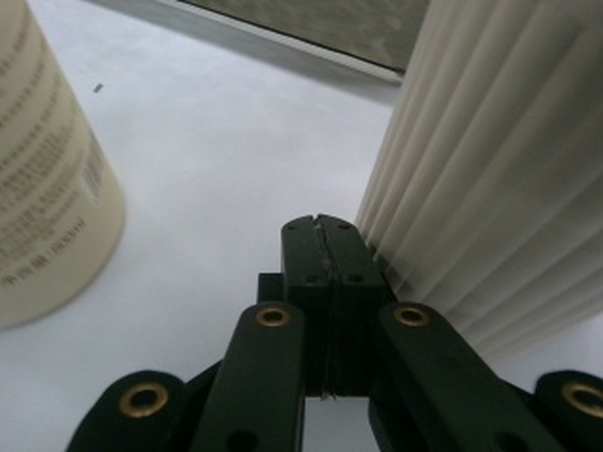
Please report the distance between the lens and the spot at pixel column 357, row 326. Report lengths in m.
0.081 m from the camera.
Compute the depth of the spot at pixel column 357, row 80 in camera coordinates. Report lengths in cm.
Maybe 20.0 cm.
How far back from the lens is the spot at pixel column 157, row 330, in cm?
Somewhere near 13.1 cm.
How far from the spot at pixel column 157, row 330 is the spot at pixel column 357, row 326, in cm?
Somewhere around 7.8 cm.
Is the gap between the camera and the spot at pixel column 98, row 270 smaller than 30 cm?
yes
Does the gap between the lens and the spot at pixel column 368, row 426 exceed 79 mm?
yes
